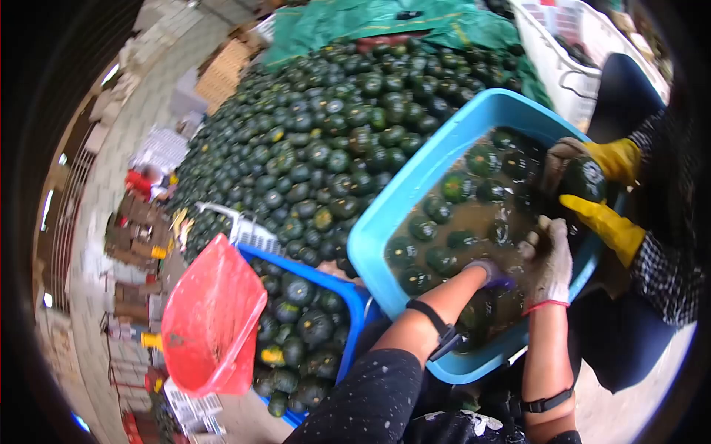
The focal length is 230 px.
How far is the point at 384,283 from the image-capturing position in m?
0.53

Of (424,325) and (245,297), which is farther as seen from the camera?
(245,297)

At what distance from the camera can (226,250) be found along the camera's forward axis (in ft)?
2.15

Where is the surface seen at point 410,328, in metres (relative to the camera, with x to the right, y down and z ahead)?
(0.067, 0.153, 0.287)

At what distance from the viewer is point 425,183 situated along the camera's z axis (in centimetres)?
58.1

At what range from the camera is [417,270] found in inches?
22.15

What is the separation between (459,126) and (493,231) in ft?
0.89

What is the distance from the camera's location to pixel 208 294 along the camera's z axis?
0.66 meters

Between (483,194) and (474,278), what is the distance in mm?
245

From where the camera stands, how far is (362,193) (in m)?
0.81

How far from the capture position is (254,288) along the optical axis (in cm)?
49.3

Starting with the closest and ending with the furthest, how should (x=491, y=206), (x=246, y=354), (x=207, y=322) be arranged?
(x=246, y=354) < (x=491, y=206) < (x=207, y=322)

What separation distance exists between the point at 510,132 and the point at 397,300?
0.54 m

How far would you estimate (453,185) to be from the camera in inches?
22.21

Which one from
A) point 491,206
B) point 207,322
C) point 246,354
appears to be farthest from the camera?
point 207,322

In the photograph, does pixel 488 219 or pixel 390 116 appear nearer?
pixel 488 219

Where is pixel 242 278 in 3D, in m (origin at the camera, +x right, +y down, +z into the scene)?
(-0.332, 0.168, 0.550)

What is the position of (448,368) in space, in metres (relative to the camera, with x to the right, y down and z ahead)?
(0.167, 0.296, 0.354)

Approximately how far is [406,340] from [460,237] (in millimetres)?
339

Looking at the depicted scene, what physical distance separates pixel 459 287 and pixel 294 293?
1.283 ft

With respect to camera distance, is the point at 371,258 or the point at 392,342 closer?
the point at 392,342

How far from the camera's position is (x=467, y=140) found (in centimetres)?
53.5

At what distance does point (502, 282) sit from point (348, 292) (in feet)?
1.11
